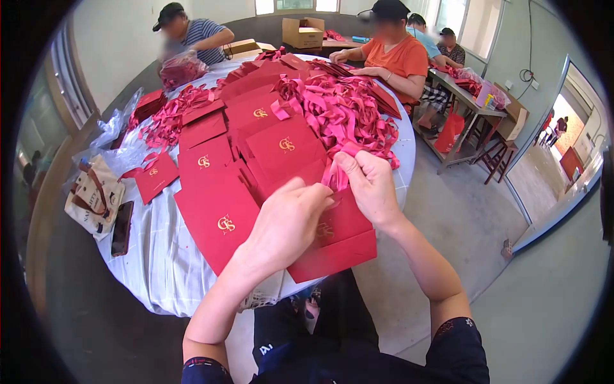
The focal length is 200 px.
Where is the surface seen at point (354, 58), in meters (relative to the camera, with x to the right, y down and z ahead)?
(0.233, -0.827, 0.971)

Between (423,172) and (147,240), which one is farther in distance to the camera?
(423,172)

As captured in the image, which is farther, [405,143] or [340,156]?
[405,143]

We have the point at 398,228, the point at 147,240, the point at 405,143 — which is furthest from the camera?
the point at 405,143

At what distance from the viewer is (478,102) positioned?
36.50 inches

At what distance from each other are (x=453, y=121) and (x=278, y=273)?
5.775 feet

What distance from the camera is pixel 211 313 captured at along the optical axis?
0.646 ft

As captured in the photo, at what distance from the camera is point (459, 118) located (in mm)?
1342

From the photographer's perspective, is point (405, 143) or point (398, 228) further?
point (405, 143)

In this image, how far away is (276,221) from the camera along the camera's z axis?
19.7cm

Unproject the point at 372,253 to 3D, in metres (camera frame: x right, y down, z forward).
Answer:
(0.088, 0.090, 0.289)

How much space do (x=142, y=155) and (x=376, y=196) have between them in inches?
28.56

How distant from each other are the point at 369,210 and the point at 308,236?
0.255ft

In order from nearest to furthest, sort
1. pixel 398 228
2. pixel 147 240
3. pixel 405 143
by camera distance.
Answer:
pixel 398 228 → pixel 147 240 → pixel 405 143

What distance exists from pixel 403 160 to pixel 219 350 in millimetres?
592

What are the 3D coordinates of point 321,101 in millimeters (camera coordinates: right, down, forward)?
(14, -222, 432)

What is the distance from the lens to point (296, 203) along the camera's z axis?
197 mm

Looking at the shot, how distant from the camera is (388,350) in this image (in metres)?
0.814

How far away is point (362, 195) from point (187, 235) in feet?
1.210

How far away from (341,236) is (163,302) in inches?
14.72

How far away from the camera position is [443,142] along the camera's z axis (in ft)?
4.725

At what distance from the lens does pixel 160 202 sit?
1.278 feet

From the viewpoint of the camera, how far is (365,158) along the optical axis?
0.761 feet
